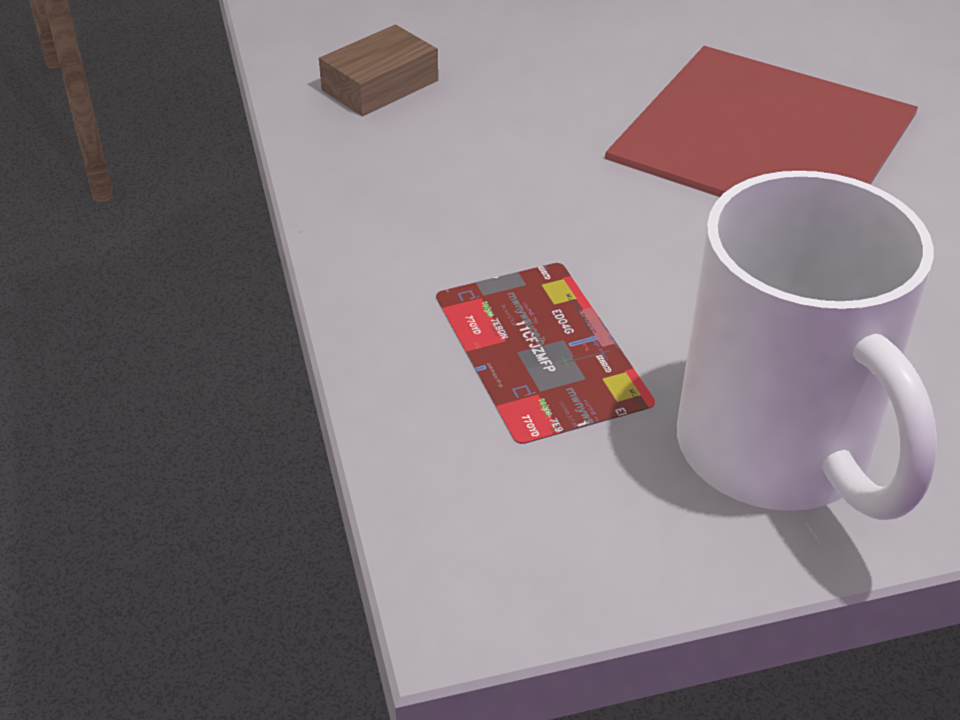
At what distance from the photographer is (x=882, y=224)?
409 millimetres

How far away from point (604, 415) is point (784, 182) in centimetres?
10.2

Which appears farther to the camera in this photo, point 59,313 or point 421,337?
point 59,313

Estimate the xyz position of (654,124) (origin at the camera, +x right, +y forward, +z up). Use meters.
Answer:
(0.078, 0.585, 0.106)

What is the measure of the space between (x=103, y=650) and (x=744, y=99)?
36.09 inches

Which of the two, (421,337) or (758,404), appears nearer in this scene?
(758,404)

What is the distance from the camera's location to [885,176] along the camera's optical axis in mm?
563

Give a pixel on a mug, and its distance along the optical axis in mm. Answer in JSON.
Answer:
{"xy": [806, 360], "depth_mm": 380}

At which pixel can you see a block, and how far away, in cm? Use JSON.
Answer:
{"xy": [378, 69], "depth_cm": 59.3}

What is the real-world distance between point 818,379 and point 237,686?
0.961 meters

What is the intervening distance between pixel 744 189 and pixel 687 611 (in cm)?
13.2

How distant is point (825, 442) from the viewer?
1.327 ft

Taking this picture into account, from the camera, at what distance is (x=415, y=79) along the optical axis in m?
0.607

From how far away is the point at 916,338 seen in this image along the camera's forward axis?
1.598ft

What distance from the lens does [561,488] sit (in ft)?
1.421

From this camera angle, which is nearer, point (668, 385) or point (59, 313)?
point (668, 385)

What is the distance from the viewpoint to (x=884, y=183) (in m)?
0.559

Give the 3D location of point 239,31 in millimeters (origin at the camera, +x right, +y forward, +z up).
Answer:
(-121, 652, 165)

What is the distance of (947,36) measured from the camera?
0.650 meters
